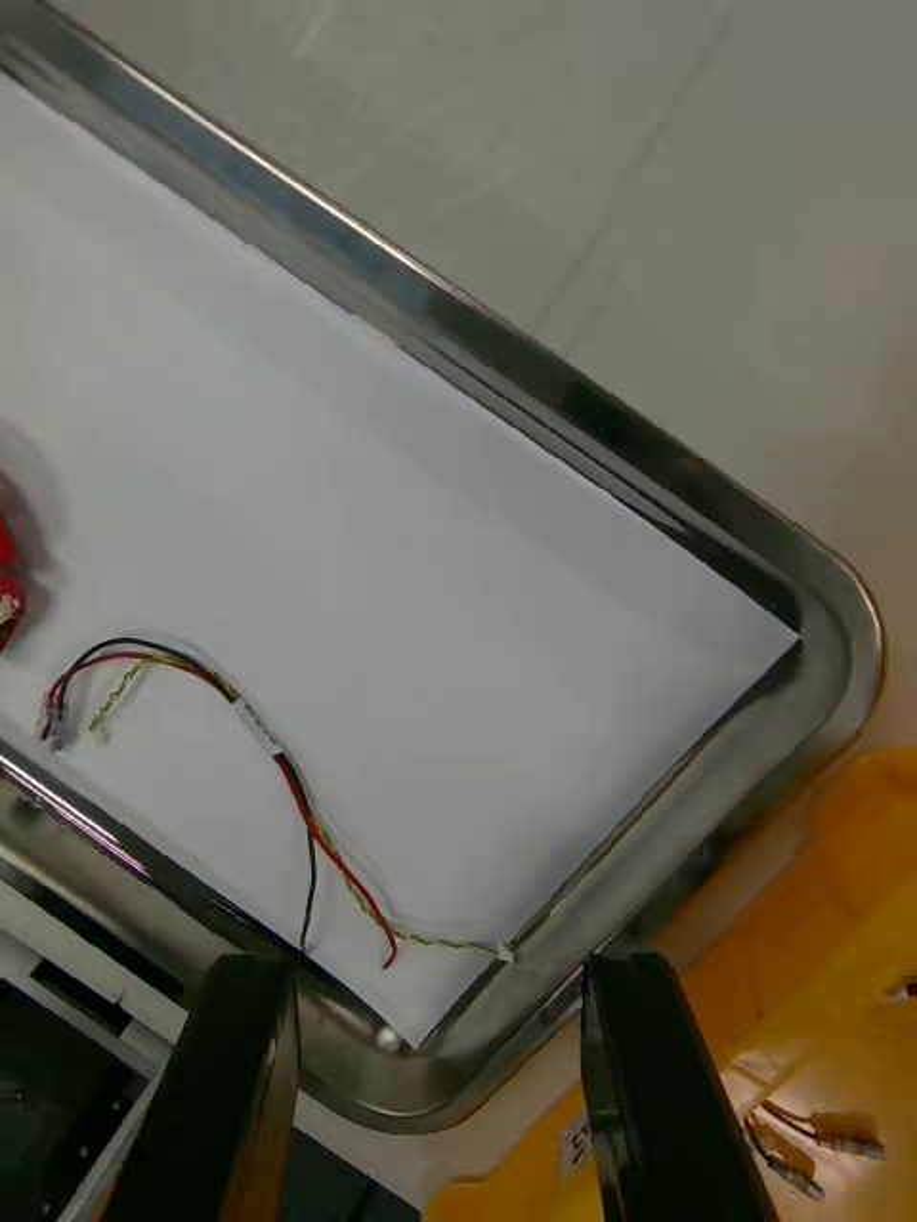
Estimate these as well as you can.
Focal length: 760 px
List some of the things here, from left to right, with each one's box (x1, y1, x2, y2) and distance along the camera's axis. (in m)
metal tray: [0, 0, 883, 1132], 0.280 m
white paper sheet: [0, 80, 793, 1043], 0.246 m
wire harness: [36, 636, 514, 968], 0.285 m
small cable connector: [44, 703, 71, 752], 0.287 m
small cable connector: [493, 943, 516, 964], 0.273 m
small cable connector: [743, 1119, 825, 1201], 0.276 m
small cable connector: [808, 1113, 886, 1161], 0.268 m

